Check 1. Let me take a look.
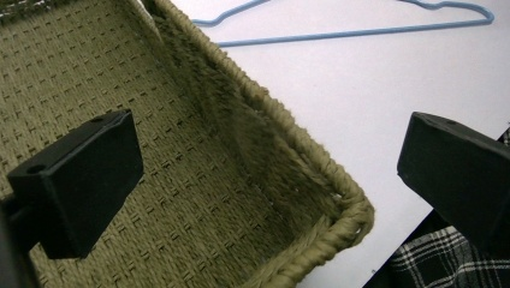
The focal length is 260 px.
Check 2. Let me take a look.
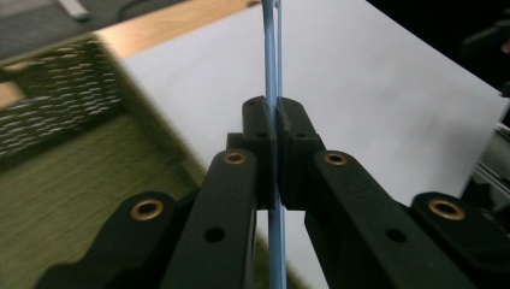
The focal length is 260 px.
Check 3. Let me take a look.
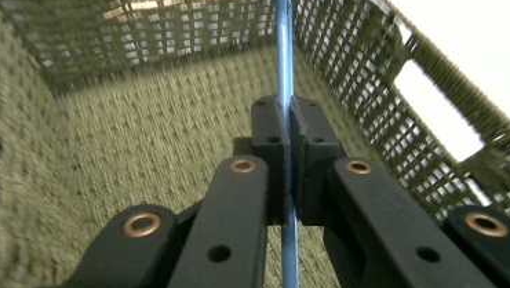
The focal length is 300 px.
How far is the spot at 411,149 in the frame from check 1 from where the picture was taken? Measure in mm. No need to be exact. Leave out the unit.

86

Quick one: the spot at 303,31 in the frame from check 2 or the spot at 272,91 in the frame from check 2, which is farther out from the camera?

spot at 303,31 in the frame from check 2

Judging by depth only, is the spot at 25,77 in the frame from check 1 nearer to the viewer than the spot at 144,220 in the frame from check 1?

No.

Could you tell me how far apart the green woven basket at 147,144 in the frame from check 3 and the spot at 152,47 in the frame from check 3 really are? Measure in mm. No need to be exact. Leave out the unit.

103

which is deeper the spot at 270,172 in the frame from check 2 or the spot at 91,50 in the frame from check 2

spot at 91,50 in the frame from check 2

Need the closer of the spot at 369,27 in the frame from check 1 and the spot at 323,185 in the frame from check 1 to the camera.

spot at 323,185 in the frame from check 1

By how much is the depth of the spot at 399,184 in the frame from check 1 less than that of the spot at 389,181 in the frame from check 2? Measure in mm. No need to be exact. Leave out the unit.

173

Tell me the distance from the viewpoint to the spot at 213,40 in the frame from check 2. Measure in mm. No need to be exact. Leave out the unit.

460

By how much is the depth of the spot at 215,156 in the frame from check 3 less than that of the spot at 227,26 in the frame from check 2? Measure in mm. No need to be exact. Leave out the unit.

228

